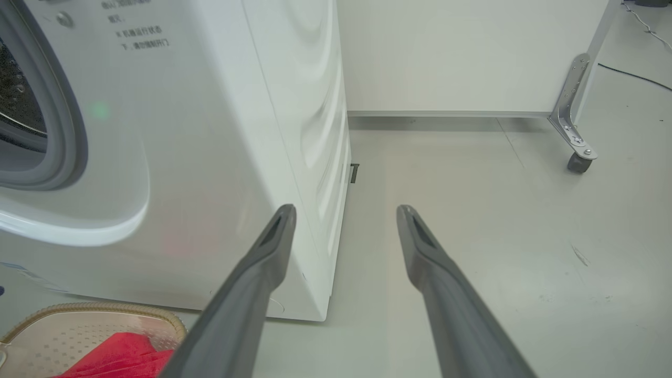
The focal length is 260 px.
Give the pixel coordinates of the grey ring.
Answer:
(67, 130)

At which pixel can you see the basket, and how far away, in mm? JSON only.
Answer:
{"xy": [105, 307], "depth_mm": 329}

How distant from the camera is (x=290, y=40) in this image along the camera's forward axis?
0.23m

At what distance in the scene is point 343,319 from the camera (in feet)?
1.38

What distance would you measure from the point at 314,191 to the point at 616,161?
79.3 centimetres

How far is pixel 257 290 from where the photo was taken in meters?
0.07

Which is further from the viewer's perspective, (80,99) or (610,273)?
(610,273)

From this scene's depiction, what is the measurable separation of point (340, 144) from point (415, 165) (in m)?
0.27

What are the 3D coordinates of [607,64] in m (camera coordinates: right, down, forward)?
(1.175, -0.536, 1.042)

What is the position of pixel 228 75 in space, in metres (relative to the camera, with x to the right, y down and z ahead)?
(-0.059, -0.063, 0.142)

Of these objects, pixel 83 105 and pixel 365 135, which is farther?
pixel 365 135

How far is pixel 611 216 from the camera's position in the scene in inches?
19.80

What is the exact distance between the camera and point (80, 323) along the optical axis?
1.151 ft

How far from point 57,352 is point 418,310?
21.67 inches

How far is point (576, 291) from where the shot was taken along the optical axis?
0.41 metres

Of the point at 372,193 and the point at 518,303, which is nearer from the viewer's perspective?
the point at 518,303

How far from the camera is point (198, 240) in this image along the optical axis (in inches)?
10.15

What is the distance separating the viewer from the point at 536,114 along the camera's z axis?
70.3cm

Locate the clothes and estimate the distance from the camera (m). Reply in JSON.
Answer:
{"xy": [121, 357], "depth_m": 0.314}

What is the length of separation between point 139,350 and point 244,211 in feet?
0.96
